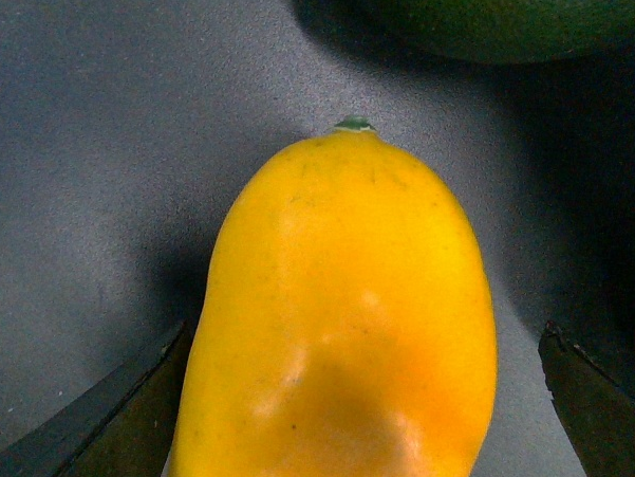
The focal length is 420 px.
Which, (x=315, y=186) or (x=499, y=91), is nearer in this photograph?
(x=315, y=186)

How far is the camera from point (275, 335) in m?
0.068

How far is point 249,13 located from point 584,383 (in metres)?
0.114

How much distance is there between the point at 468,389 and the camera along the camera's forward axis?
0.240ft

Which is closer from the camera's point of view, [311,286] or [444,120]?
[311,286]

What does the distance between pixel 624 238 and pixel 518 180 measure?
0.041m

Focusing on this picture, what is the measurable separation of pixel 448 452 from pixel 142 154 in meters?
0.098

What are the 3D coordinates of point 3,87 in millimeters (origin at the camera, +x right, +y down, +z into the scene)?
(-78, -37, 104)

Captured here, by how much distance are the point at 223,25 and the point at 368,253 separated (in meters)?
0.075

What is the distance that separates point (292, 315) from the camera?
0.068 meters

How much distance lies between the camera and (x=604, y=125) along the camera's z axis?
122 mm

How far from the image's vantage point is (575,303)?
0.426 feet

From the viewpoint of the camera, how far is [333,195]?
7.2 cm

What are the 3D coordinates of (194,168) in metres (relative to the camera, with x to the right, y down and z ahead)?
(-0.032, -0.018, 0.112)

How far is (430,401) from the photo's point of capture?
0.069 metres

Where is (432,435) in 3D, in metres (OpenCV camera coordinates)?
(0.019, 0.033, 0.069)

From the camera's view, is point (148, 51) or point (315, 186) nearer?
point (315, 186)

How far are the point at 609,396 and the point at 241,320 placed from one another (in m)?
0.069

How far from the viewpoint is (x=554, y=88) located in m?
0.118

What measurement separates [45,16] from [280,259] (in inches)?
3.52

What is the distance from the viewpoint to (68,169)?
0.356ft
